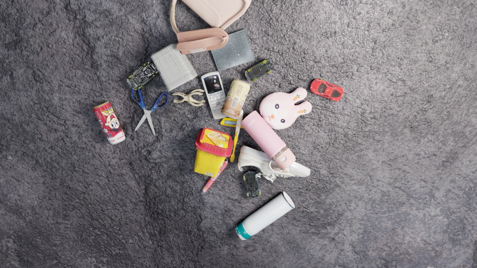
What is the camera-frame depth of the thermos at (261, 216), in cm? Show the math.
Edge pixels: (237, 234), (290, 198)
Actual size parallel to the image plane: about 22.6 cm
Size in the image = sqrt((290 - 237)^2 + (234 - 198)^2) = 64 px
Focal length: about 340 px
Distance = focal length * actual size / size in the image = 340 * 22.6 / 64 = 120.1 cm
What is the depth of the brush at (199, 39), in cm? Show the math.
Edge pixels: (176, 44), (228, 38)
Actual size parallel to the image plane: about 14.5 cm
Size in the image = sqrt((228 - 176)^2 + (44 - 38)^2) = 52 px
Distance = focal length * actual size / size in the image = 340 * 14.5 / 52 = 94.8 cm
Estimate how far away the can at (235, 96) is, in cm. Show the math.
Edge pixels: (242, 80), (228, 116)
Actual size parallel to the image plane: about 11.8 cm
Size in the image = sqrt((242 - 228)^2 + (116 - 80)^2) = 39 px
Distance = focal length * actual size / size in the image = 340 * 11.8 / 39 = 102.9 cm
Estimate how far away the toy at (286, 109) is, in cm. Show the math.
Edge pixels: (259, 112), (307, 95)
Actual size parallel to the image plane: about 15.8 cm
Size in the image = sqrt((307 - 259)^2 + (112 - 95)^2) = 51 px
Distance = focal length * actual size / size in the image = 340 * 15.8 / 51 = 105.3 cm
